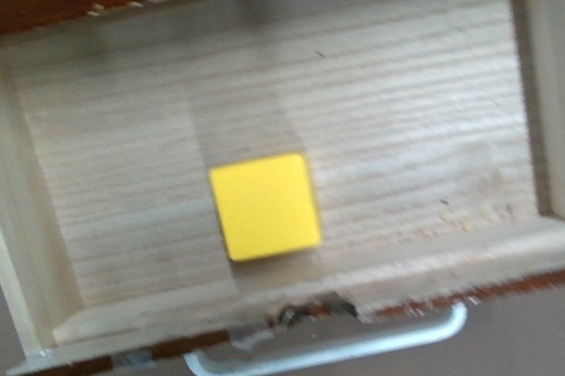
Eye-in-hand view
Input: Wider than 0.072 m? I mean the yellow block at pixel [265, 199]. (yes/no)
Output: no
